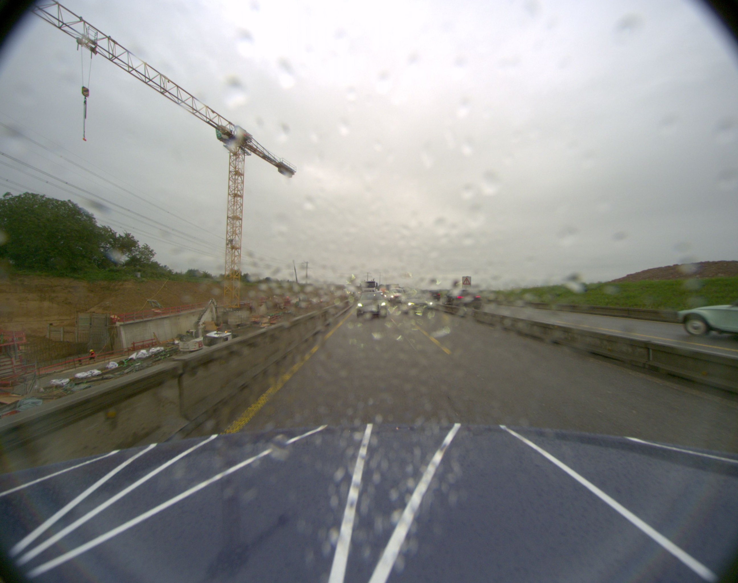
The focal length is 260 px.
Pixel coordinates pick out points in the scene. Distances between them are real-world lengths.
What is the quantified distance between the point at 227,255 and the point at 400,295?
97.6ft

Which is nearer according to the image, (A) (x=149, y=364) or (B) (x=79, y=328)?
(A) (x=149, y=364)

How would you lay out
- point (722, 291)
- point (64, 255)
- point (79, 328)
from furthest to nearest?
1. point (64, 255)
2. point (79, 328)
3. point (722, 291)

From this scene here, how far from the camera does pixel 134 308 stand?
41.4 meters

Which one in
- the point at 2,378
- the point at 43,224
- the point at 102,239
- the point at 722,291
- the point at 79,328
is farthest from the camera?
the point at 102,239

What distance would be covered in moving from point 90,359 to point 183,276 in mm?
44256

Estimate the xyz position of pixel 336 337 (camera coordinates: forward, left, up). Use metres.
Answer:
(9.48, 1.24, -1.59)

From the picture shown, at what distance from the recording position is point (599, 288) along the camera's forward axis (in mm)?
24003

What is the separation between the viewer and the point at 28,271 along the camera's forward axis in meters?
44.4

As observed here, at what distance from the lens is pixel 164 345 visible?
37384mm

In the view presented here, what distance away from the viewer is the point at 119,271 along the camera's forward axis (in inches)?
1981

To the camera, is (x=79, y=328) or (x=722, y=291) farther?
(x=79, y=328)

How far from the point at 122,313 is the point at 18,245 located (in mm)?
28314

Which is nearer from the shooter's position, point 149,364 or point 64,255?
point 149,364

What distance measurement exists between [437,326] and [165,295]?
58.5 m

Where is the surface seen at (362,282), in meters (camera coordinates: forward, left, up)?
(44.71, 1.34, 2.07)

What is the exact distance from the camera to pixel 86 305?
43.3 metres

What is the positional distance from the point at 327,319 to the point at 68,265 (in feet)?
219

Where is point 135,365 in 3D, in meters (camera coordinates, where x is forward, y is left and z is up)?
(27.18, 24.66, -7.46)

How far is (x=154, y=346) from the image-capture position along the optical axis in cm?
3855

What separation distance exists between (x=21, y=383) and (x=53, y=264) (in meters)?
36.1

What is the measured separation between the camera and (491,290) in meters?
47.3

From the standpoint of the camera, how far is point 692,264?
28.2 m
